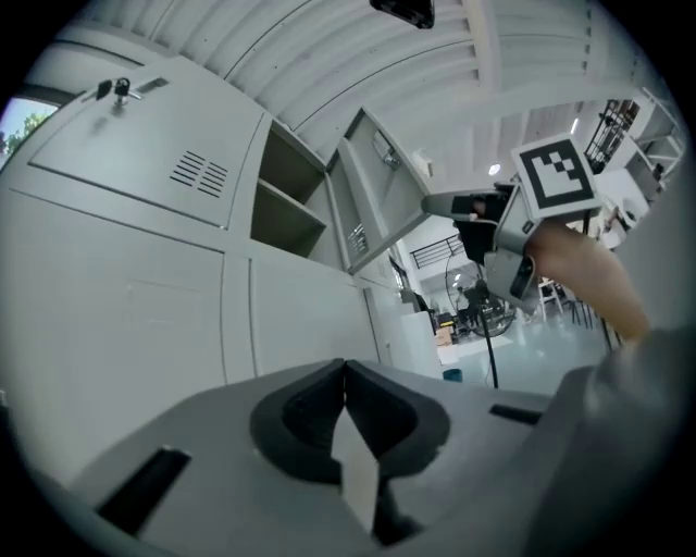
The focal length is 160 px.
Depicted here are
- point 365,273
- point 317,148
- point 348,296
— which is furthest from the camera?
point 317,148

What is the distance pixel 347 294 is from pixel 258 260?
0.686 ft

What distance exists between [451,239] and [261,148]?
17.698ft

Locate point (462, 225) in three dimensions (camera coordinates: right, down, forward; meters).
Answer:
(0.138, -0.065, 0.166)

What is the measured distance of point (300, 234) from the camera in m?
0.493

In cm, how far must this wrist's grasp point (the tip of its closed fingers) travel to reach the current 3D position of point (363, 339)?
25.6

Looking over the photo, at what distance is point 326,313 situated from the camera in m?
0.285

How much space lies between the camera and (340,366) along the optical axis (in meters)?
0.097

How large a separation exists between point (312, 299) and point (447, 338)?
13.035ft

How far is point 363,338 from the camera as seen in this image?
0.353 m

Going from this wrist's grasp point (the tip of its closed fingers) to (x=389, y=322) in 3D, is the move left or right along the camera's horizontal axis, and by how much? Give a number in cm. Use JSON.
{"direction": "right", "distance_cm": 12.5}

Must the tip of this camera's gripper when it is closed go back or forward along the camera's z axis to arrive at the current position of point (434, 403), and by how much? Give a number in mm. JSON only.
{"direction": "back", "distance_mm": 57}

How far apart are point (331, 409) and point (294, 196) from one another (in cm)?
65.6

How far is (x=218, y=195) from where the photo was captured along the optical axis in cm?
16.2

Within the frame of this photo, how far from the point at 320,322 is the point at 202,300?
0.570 ft

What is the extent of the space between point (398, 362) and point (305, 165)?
26.96 inches

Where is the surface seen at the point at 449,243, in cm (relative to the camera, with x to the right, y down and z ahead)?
(309.9, -113.0, 440.7)

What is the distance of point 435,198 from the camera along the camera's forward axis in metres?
0.168

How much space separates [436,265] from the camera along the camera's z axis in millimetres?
4650

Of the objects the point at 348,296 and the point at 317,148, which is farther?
the point at 317,148

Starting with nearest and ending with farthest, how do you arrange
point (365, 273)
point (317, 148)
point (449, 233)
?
point (365, 273)
point (317, 148)
point (449, 233)

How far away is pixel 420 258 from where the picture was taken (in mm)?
4937

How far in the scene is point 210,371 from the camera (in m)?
0.111

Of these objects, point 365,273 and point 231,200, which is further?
point 365,273

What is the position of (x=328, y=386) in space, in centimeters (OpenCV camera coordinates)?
(-1.0, 6.1, 8.5)

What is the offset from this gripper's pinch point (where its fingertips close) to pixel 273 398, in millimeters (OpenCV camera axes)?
(-38, -4, -53)
